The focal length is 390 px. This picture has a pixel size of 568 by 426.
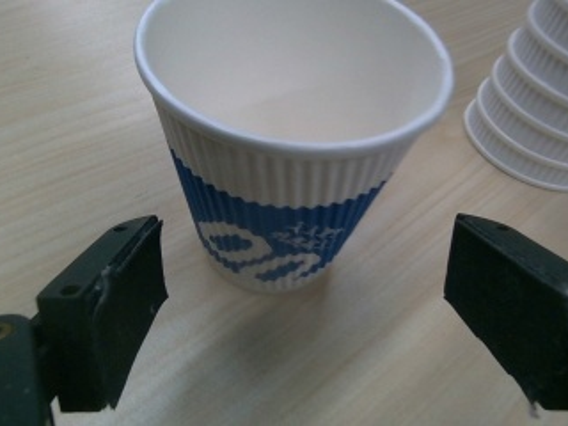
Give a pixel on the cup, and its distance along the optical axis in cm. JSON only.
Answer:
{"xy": [291, 149], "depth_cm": 7.8}

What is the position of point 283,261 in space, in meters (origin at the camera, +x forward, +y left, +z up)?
(0.124, 0.000, -0.016)

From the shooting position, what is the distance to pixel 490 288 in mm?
81

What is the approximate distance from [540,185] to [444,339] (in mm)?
108

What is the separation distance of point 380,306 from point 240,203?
0.288ft

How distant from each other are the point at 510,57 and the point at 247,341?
7.14 inches

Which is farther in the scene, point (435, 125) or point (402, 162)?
point (435, 125)

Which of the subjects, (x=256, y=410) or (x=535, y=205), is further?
(x=535, y=205)

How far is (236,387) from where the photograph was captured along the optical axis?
0.133m

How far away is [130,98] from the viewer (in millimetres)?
212

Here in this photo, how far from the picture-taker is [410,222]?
18.4cm

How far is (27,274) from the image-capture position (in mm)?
148

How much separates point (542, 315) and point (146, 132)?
185mm

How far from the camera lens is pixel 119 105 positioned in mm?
208

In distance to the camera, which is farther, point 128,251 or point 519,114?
point 519,114

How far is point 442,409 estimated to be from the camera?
0.450 feet

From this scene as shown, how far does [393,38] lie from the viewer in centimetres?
11.6

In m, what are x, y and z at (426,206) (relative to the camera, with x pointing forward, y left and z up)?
(0.190, -0.069, 0.003)
